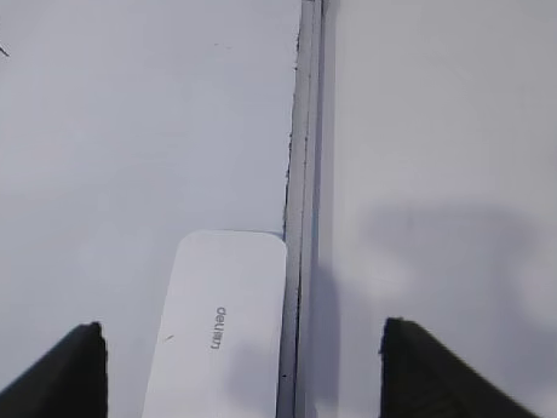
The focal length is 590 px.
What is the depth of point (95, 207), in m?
0.39
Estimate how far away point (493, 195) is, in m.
0.39
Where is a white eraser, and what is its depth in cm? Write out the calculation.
Location: (217, 354)
Edge pixels: (155, 346), (279, 358)
Size in pixels = sqrt((279 - 155)^2 + (358 - 346)^2) = 125 px
Real size: about 6.2 cm
Distance from the camera = focal length * real size / size in pixels = 590 * 6.2 / 125 = 29.3 cm
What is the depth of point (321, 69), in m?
0.46
